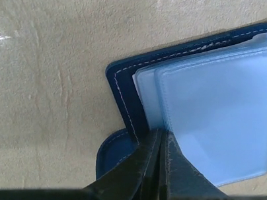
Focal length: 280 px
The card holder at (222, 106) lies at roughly 13.6 cm from the camera.
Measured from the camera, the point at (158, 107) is 13.6 cm away.
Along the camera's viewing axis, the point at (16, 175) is 16.6 cm out.
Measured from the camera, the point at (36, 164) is 16.2 cm away.
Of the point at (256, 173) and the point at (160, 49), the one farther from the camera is the point at (256, 173).
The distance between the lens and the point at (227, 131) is 14.5 cm.
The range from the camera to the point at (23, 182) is 17.0 cm.
